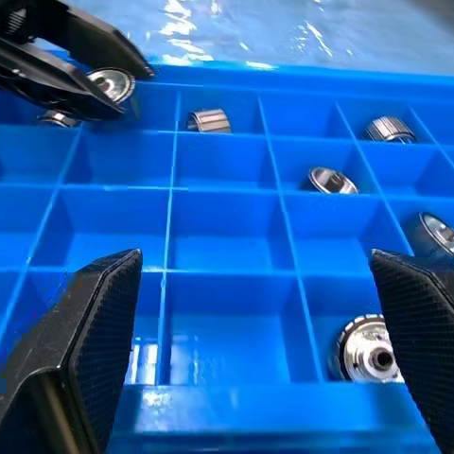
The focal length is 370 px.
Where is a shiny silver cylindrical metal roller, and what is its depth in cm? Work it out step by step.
Location: (385, 128)
Endpoints: (367, 127), (411, 131)
Apparent size = √((411 − 367)² + (131 − 127)²) = 44 px
Actual size ≈ 2.7 cm
Depth = focal length × actual size ÷ apparent size = 370 × 2.7 ÷ 44 = 22.7 cm
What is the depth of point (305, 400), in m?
0.099
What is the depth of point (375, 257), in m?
0.100
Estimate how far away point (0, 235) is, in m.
0.187
